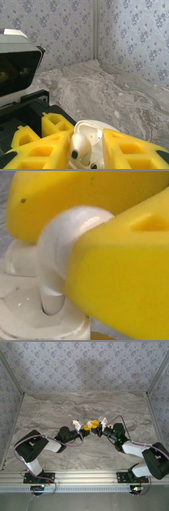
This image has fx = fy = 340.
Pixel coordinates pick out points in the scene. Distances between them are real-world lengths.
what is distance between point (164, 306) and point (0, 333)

2.8 cm

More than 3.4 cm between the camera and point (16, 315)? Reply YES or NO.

YES

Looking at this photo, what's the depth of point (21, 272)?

7.1 cm

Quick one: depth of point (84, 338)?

6.2 cm

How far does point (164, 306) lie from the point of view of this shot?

5.6 cm

